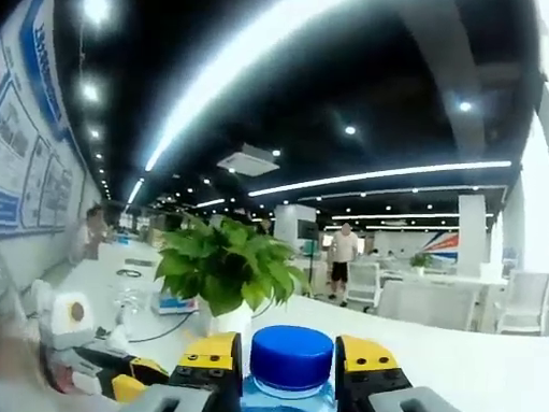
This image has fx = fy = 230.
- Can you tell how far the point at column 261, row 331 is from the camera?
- about 10 cm
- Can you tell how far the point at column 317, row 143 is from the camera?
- about 348 cm
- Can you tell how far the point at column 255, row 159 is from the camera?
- about 414 cm
